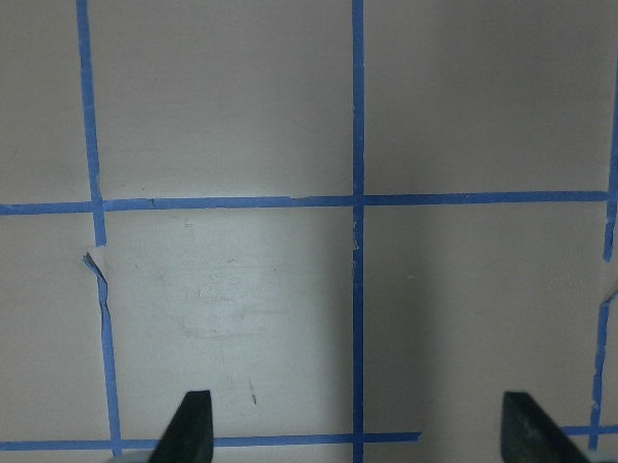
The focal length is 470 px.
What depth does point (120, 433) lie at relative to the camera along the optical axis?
476 mm

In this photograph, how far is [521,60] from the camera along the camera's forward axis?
16.82 inches

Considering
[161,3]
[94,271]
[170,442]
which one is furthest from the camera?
[94,271]

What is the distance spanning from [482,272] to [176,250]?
0.961 ft

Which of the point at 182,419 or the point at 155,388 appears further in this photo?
the point at 155,388

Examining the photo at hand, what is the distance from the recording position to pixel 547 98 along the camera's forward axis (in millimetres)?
432

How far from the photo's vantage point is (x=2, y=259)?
0.450 meters

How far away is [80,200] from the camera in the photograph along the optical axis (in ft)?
1.452

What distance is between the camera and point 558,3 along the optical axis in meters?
0.420

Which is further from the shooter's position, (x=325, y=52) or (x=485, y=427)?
(x=485, y=427)

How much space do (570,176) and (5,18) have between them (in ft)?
1.740

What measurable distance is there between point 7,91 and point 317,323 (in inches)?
13.91

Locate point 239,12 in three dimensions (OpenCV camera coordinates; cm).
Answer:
(-6.1, -19.3, 41.9)

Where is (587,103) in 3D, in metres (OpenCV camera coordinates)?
(0.257, -0.118, 0.433)

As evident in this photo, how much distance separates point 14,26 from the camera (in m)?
0.420

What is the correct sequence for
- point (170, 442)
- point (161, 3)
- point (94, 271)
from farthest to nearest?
point (94, 271), point (161, 3), point (170, 442)

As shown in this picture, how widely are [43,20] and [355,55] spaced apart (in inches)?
10.88

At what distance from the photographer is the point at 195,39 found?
422 mm

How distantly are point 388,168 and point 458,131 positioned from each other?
73mm

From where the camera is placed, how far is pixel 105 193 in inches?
17.39

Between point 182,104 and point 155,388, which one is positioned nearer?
point 182,104

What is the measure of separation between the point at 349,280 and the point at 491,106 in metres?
0.208

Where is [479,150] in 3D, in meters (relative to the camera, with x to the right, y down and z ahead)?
(0.158, -0.075, 0.439)
